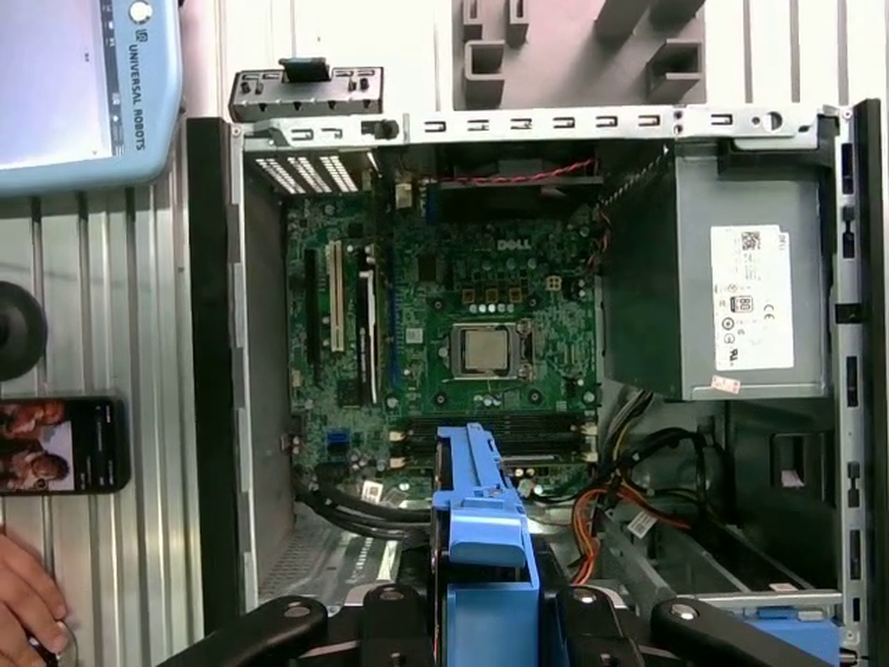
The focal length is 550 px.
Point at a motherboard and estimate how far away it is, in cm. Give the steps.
Location: (434, 320)
Endpoints: (291, 344), (595, 339)
Span in the image = √((595 − 291)² + (344 − 339)²) = 304 px
Actual span ≈ 24.0 cm
Distance from the camera = focal length × actual span ÷ span in the image = 550 × 24.0 ÷ 304 = 43.4 cm
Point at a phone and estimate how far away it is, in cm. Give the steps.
Location: (63, 445)
Endpoints: (65, 398), (65, 493)
Span in the image = 493 − 398 = 95 px
Actual span ≈ 7.8 cm
Distance from the camera = focal length × actual span ÷ span in the image = 550 × 7.8 ÷ 95 = 45.2 cm
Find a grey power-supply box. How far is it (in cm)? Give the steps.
Location: (717, 277)
Endpoints: (716, 146), (716, 398)
Span in the image = 398 − 146 = 252 px
Actual span ≈ 13.5 cm
Distance from the camera = focal length × actual span ÷ span in the image = 550 × 13.5 ÷ 252 = 29.5 cm
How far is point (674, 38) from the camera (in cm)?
44.4
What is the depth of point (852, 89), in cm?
45.3
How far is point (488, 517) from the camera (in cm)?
13.2
